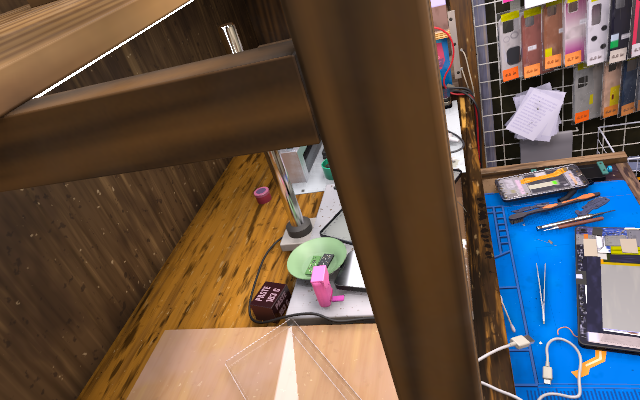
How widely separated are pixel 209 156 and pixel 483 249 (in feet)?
2.008

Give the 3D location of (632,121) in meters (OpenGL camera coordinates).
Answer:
(0.811, 0.204, -1.230)

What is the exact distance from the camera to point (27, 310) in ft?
2.068

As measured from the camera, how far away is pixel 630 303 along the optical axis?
0.644 meters

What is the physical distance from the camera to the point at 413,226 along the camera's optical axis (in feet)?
0.633

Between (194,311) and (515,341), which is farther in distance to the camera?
(194,311)

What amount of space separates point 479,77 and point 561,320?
2.383 feet

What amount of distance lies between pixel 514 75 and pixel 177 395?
0.973 meters

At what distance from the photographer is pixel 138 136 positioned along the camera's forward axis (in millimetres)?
192

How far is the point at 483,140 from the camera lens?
1.278 meters

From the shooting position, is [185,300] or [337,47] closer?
[337,47]

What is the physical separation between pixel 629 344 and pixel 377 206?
576 mm

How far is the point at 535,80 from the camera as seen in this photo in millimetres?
1215

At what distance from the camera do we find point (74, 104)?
18.9 centimetres

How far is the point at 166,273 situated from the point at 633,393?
74.1 centimetres

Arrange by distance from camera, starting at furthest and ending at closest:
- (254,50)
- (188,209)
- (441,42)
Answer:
1. (441,42)
2. (188,209)
3. (254,50)

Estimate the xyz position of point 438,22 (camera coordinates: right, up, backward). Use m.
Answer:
(0.279, 0.419, -1.117)

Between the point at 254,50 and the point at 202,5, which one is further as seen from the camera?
the point at 202,5

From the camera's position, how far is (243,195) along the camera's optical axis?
1056 millimetres

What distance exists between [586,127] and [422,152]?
1.292 metres

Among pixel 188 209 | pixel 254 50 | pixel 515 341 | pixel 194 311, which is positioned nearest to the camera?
pixel 254 50

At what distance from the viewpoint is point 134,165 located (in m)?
0.201

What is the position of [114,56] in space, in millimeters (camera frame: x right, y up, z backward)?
(-367, 256, -846)
